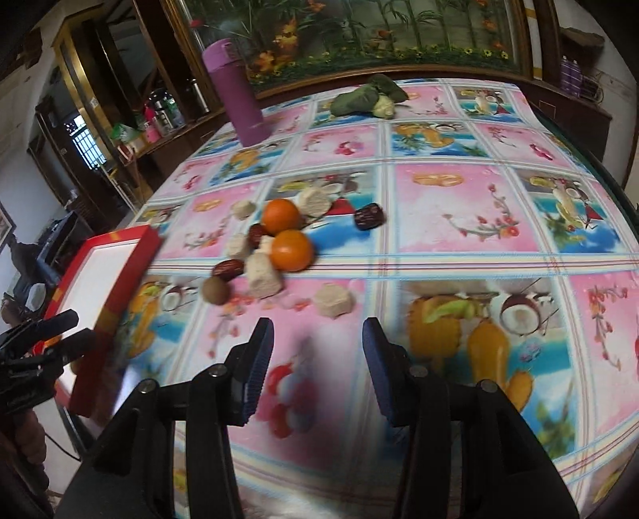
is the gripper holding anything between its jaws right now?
No, the jaws are empty.
Depth of the point near 216,290 from the viewer, in mm? No need to be exact. Digits only.
179
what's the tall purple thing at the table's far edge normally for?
It looks like a bottle, normally used for holding drinks.
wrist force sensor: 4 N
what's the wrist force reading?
4 N
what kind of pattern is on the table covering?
It has a grid of squares printed with fruit, flowers and beach-like scenes.
